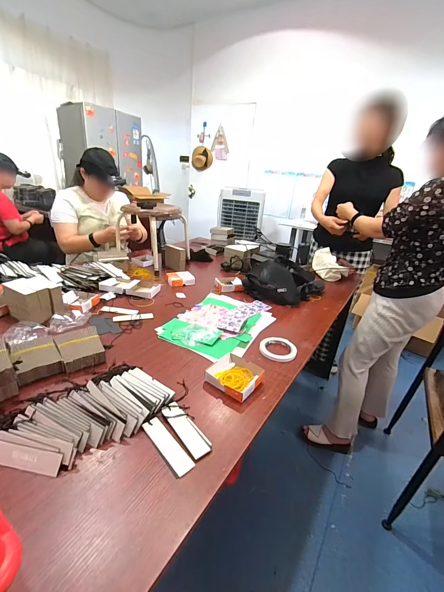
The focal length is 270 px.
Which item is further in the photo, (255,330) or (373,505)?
(373,505)

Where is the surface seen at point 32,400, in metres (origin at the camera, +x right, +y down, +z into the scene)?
(-0.395, 0.217, 0.561)

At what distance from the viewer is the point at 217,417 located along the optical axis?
551 millimetres

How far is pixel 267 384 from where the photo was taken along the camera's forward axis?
0.659m

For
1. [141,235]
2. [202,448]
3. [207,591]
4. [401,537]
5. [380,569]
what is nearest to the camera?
[202,448]

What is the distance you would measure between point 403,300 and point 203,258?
3.297 feet

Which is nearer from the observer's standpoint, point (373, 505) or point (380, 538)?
point (380, 538)

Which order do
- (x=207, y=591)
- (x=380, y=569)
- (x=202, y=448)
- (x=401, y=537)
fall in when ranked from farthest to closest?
1. (x=401, y=537)
2. (x=380, y=569)
3. (x=207, y=591)
4. (x=202, y=448)

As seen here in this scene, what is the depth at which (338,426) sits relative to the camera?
1308 mm

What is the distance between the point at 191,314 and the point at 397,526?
116.6 cm

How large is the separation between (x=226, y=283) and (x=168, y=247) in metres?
0.391

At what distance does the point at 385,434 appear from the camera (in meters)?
1.475

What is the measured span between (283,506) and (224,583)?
0.342 meters

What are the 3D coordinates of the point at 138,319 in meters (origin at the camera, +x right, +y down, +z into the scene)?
(-0.278, 0.079, 0.896)

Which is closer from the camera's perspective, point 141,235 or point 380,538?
point 380,538

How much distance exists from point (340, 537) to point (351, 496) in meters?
0.184

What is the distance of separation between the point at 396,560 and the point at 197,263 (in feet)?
4.938

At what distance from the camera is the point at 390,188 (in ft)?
4.683

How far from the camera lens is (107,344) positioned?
764mm

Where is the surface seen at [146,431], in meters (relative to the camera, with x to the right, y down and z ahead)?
(-0.142, 0.255, 0.507)

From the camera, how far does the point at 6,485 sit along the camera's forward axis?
0.409 m

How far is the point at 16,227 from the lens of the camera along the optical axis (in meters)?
2.018

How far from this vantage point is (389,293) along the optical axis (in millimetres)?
1119
